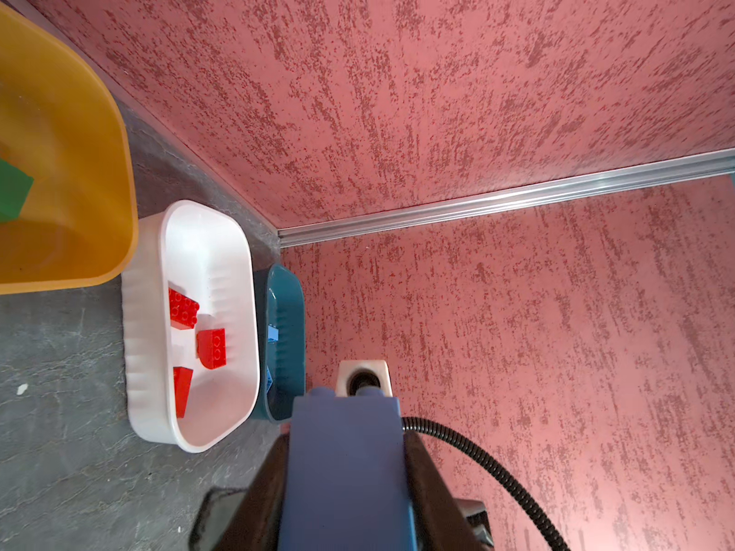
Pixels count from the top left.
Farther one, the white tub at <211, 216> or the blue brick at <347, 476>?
The white tub sits farther back.
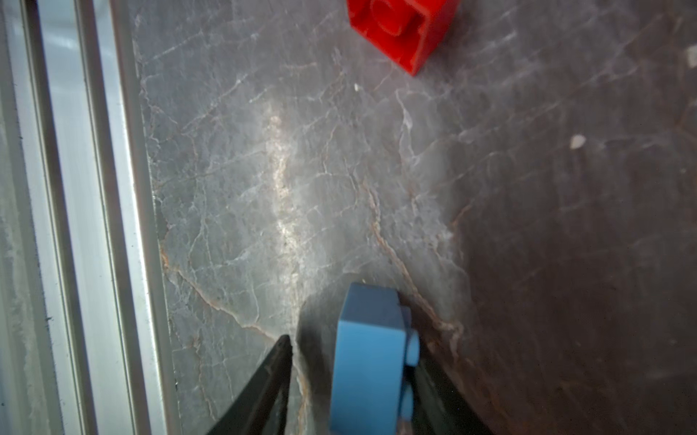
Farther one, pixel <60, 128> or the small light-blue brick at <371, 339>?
Pixel <60, 128> sits farther back.
